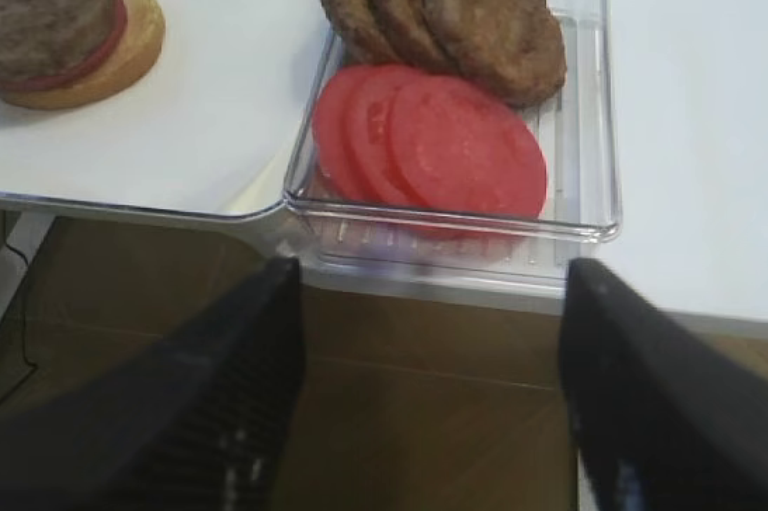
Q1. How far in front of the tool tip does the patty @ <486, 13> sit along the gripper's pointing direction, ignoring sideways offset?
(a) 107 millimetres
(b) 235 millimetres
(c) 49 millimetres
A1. b

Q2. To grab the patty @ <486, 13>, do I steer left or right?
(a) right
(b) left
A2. a

